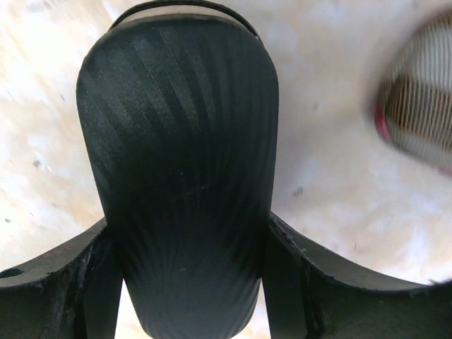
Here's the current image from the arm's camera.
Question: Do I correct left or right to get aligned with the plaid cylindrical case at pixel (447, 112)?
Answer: Right.

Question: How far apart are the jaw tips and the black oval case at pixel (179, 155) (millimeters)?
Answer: Approximately 62 millimeters.

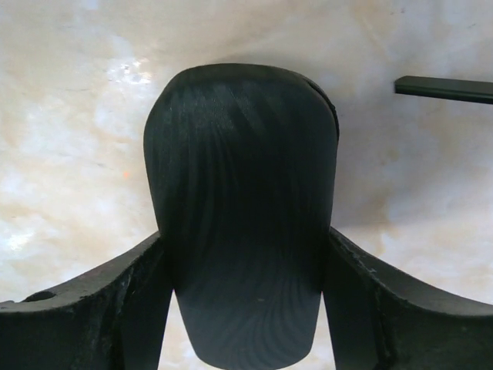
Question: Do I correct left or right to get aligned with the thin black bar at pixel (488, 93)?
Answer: Right.

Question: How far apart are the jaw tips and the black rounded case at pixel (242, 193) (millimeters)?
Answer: Approximately 45 millimeters.

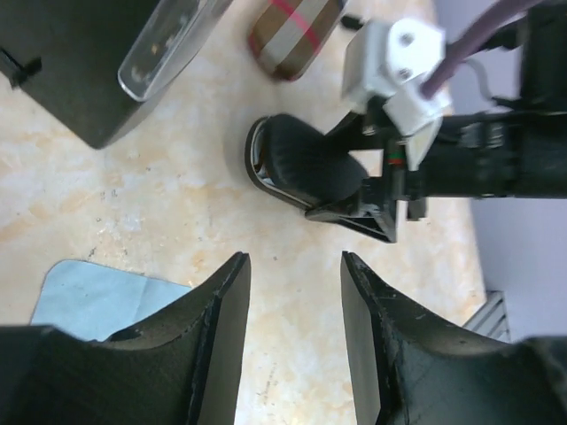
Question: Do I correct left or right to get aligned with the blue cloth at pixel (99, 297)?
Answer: Left.

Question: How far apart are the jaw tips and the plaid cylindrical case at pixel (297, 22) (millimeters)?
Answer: Approximately 251 millimeters.

